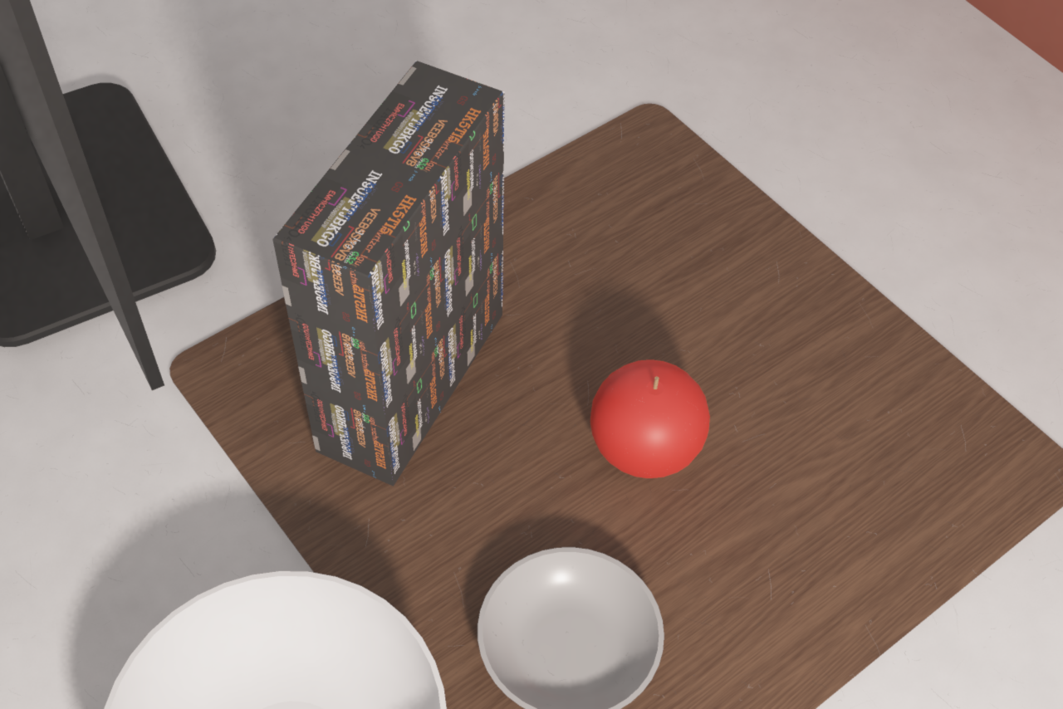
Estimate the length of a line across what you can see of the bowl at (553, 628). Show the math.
True size ~ 10.7 cm
Edges: (477, 628), (663, 628)
Apparent size = 663 - 477 = 186 px
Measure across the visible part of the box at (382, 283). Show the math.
True size ~ 22.2 cm
Edges: (306, 404), (504, 93)
Apparent size = sqrt((504 - 306)**2 + (404 - 93)**2) = 369 px
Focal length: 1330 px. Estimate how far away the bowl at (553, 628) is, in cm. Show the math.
Depth = focal length * true size / apparent size = 1330 * 10.7 / 186 = 76.5 cm
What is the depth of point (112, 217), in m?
0.963
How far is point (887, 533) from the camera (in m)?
0.834
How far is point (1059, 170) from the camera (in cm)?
102.8
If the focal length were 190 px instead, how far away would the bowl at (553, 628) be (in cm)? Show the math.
Depth = focal length * true size / apparent size = 190 * 10.7 / 186 = 10.9 cm
